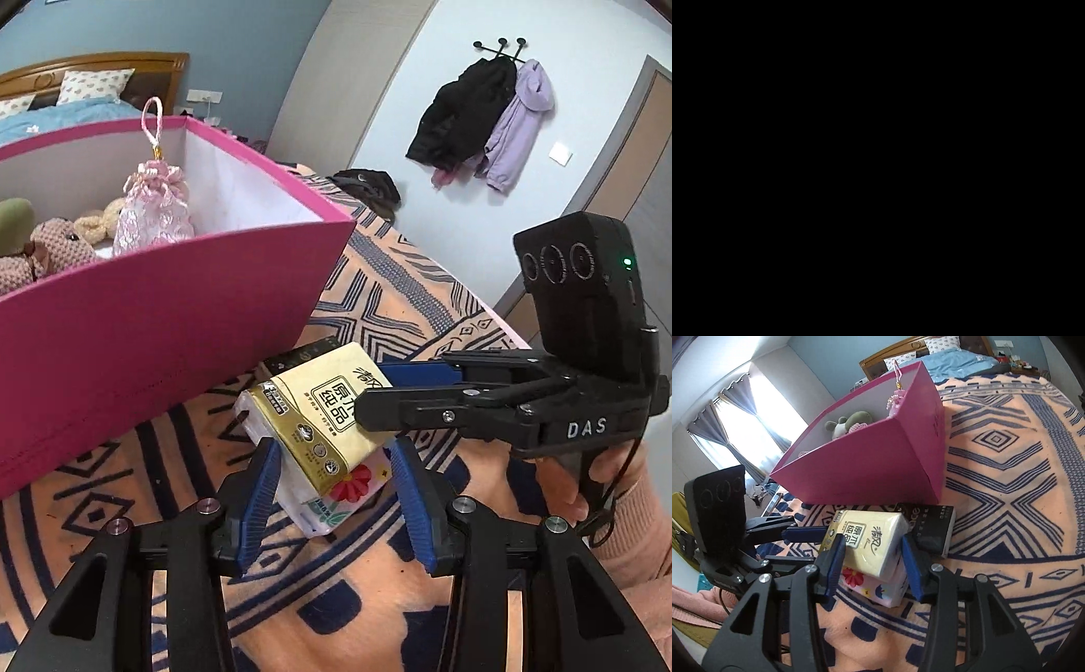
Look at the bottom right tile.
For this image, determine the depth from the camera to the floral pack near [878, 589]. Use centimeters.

11.6 cm

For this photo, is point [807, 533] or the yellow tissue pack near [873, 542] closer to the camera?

the yellow tissue pack near [873, 542]

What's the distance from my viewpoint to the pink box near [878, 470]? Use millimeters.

145 mm

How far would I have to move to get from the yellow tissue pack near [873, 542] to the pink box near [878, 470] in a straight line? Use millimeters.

66 mm

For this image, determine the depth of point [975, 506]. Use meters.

0.133 m

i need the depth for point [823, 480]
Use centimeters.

20.0 cm

